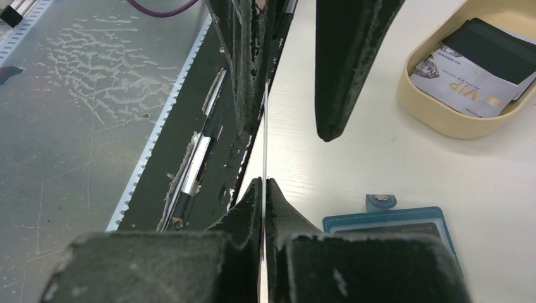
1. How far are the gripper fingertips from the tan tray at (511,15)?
about 36.9 centimetres
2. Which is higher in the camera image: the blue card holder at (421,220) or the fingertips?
the fingertips
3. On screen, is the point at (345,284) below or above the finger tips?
below
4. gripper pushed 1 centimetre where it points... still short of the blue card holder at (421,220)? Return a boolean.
true
